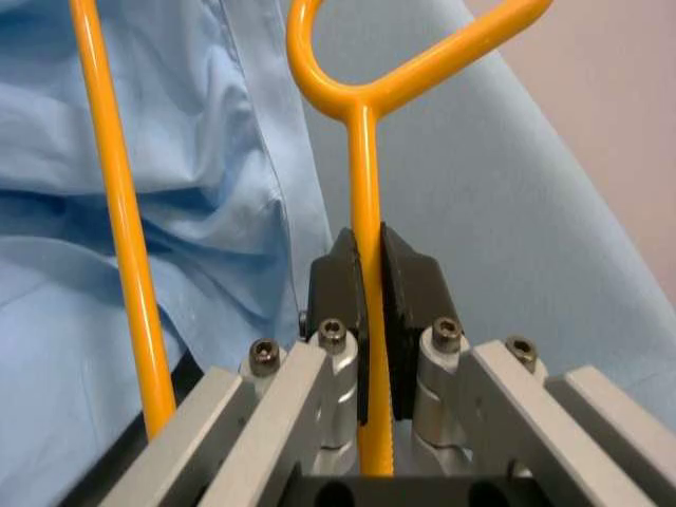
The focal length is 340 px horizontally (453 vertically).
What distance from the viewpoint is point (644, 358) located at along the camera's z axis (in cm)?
41.7

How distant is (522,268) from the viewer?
1.503 feet

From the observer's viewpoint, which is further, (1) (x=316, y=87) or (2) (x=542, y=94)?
(2) (x=542, y=94)

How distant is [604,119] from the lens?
19.51 inches

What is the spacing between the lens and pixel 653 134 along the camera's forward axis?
0.475m

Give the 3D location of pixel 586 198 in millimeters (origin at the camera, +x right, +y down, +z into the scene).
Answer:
(326, -54, 440)

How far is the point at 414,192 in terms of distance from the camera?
49.7 centimetres

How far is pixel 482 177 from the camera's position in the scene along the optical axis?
0.464 meters

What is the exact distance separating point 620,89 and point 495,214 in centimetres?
23.3

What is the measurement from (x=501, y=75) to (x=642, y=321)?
0.292 meters

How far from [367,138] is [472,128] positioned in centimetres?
38.1

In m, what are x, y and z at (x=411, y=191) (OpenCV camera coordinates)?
(0.111, -0.068, 0.499)

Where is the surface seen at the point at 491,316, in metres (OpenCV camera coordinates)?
(0.220, 0.066, 0.479)

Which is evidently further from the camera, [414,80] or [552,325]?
[552,325]

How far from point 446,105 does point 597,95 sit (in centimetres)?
23.3

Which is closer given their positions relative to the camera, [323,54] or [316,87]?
[316,87]

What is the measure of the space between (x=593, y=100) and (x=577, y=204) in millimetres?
148

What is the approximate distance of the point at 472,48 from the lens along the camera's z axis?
13.2 cm

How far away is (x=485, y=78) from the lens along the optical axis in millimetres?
457

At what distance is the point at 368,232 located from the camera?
0.130m

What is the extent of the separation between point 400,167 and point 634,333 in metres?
0.334
